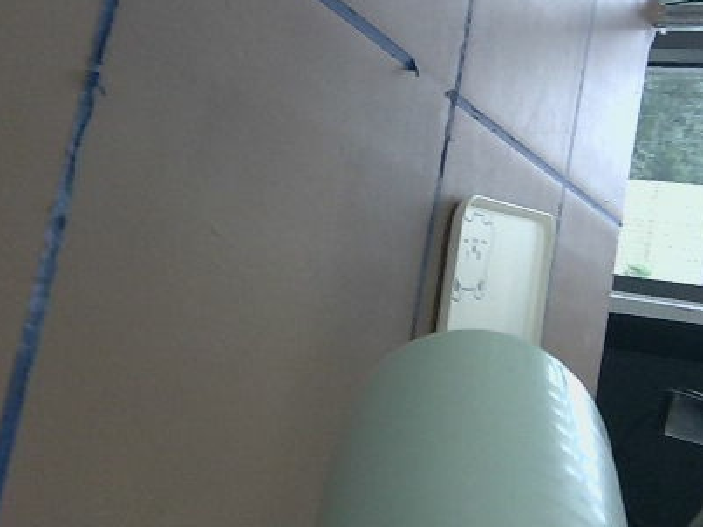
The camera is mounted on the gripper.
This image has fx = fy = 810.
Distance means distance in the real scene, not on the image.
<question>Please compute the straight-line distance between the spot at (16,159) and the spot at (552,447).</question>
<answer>27.9 cm</answer>
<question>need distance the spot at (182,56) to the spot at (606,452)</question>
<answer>32.8 cm</answer>
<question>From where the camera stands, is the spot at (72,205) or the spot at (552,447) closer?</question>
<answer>the spot at (552,447)</answer>
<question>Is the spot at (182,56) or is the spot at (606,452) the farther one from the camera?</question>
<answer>the spot at (182,56)</answer>
